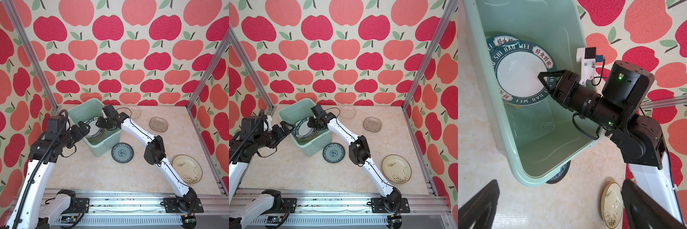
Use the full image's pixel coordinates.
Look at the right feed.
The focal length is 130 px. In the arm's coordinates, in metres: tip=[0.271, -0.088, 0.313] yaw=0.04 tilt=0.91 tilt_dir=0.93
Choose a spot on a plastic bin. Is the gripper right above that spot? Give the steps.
Plastic bin: at (499, 127)
Where the gripper would land: (508, 164)
Offset right in the picture: about -0.017 m
Offset up in the picture: about 0.048 m
Picture right, in the arm's axes = (cos(yaw), sin(yaw)) = (cos(0.04), sin(0.04)) = (0.999, 0.040)
Picture up, in the arm's axes = (-sin(yaw), cos(yaw)) = (-0.040, 0.999)
Move = offset right * picture right + offset up * picture up = -0.017 * (0.999, 0.040) + 0.048 * (-0.040, 0.999) = (-0.019, 0.047) m
Goal = tip + move = (0.271, -0.088) + (-0.019, 0.047) = (0.252, -0.041) m
Length of the move = sqrt((-0.019)^2 + 0.047^2) = 0.051 m
Lined up (within 0.02 m)? 0.051 >= 0.02, so no
